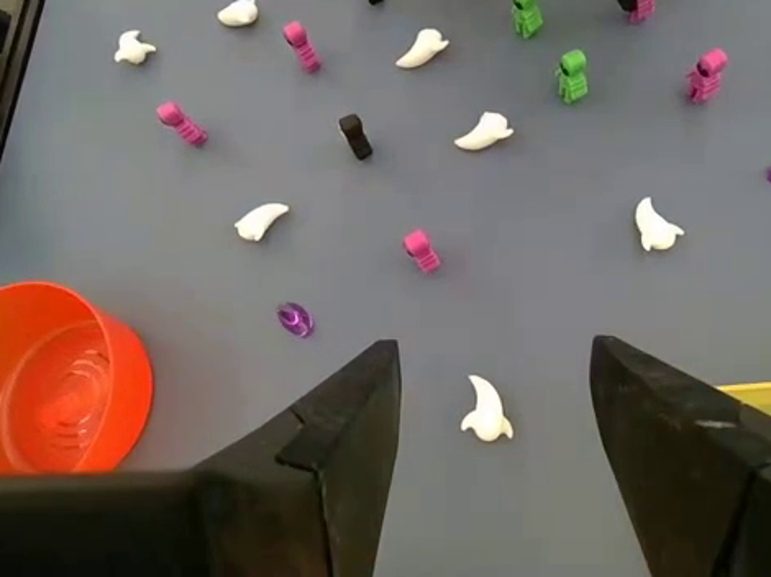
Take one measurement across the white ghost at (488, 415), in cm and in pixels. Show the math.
True size ≈ 2.6 cm
Edges: (484, 441), (493, 388)
Size in pixels = √((493 − 484)² + (441 − 388)²) = 54 px
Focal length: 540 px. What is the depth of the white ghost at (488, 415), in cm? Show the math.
Distance = focal length × true size ÷ size in pixels = 540 × 2.6 ÷ 54 = 26.0 cm
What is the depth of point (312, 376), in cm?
29.1
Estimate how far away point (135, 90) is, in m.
0.36
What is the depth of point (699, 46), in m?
0.31
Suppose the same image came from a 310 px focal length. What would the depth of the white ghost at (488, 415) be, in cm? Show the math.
Distance = focal length × true size ÷ size in pixels = 310 × 2.6 ÷ 54 = 14.9 cm
